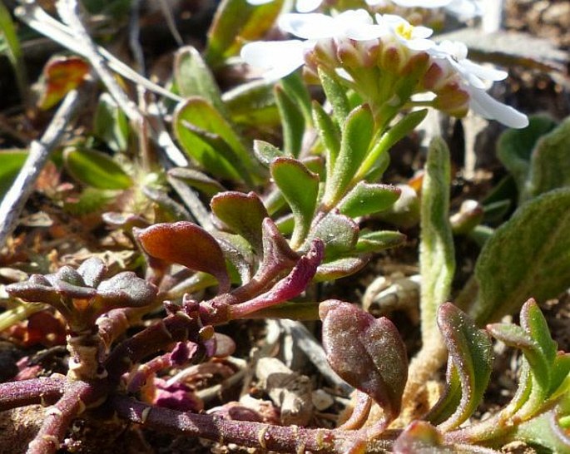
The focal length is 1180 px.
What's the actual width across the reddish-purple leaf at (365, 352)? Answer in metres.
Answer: 0.007 m
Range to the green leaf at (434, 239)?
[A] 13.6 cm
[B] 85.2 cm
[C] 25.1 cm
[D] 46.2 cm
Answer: A
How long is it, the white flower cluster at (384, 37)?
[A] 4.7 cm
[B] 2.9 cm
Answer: B
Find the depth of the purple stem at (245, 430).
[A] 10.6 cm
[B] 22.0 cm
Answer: A
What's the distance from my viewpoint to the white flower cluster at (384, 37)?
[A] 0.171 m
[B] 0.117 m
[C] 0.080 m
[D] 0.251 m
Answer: B
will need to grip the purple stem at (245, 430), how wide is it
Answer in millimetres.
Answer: 2 mm
